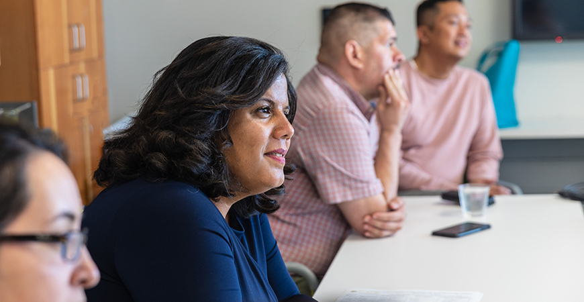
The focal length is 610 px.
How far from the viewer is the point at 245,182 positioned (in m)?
1.14

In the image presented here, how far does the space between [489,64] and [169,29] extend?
1993 millimetres

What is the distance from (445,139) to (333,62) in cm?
107

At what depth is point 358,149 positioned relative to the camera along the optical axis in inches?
67.7

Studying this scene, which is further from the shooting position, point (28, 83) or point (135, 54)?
point (135, 54)

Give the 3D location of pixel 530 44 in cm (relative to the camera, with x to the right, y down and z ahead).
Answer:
(143, -64, 368)

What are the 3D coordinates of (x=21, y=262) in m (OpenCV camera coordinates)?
(-0.23, 0.09, 0.52)

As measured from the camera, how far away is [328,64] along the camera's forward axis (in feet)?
6.57

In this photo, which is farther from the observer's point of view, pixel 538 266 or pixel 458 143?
pixel 458 143

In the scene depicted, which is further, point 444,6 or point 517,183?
point 517,183

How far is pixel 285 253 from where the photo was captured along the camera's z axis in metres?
1.83

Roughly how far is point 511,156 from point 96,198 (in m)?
2.95

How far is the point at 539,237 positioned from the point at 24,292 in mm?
1432

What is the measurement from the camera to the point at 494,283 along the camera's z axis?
131 centimetres

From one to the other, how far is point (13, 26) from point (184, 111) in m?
2.29

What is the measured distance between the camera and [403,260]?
1.49 metres

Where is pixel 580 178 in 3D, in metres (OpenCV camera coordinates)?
(1.67, 0.16, 3.57)

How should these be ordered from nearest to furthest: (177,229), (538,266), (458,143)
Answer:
(177,229)
(538,266)
(458,143)

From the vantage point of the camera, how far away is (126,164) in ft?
3.43

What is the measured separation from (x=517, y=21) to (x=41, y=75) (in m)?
2.65

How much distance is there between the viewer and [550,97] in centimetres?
370

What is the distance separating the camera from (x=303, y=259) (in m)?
1.82

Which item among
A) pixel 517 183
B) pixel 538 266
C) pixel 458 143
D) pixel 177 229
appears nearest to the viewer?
pixel 177 229
